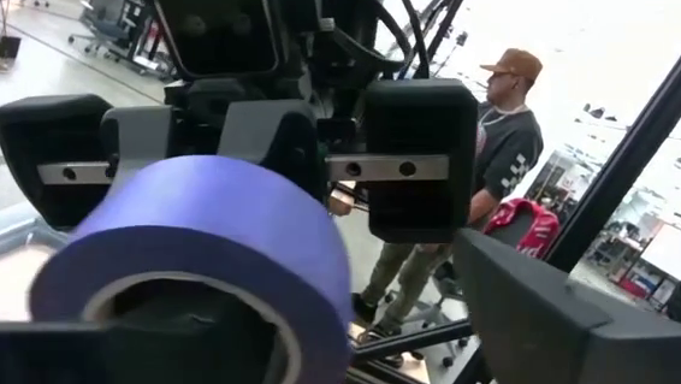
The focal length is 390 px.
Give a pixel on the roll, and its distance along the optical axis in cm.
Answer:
(203,242), 6.5 cm

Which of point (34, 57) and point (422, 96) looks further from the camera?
point (34, 57)

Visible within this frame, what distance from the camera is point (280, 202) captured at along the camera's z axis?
0.262 ft

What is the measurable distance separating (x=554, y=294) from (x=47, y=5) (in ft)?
22.206

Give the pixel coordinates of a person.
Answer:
[499, 146]

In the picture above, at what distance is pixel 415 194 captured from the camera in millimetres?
158

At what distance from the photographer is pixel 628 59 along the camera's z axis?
149.95 inches

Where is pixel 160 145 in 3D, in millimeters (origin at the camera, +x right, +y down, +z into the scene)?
(-62, -16, 133)

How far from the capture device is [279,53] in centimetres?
16.0

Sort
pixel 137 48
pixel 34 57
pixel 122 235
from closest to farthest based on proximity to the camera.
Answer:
pixel 122 235
pixel 34 57
pixel 137 48

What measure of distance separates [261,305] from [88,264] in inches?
1.20

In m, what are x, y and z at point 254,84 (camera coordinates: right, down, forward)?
(-0.039, -0.048, 0.174)

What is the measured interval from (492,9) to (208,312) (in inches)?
188.59

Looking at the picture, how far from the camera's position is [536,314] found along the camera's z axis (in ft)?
0.231

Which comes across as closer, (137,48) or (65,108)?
(65,108)

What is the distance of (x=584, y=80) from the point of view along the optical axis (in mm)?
3958

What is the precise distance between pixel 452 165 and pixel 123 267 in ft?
0.377

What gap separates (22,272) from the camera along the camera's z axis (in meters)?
0.540

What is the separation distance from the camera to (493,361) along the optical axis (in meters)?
0.086
